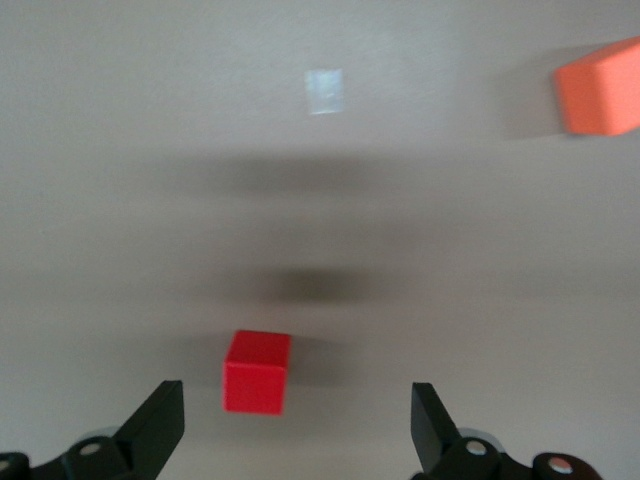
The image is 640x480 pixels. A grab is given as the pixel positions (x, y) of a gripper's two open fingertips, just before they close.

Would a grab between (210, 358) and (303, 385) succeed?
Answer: Yes

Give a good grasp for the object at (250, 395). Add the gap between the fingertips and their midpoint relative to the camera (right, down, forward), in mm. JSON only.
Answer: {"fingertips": [[218, 363], [299, 369]], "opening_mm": 71, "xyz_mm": [-56, 108, 342]}

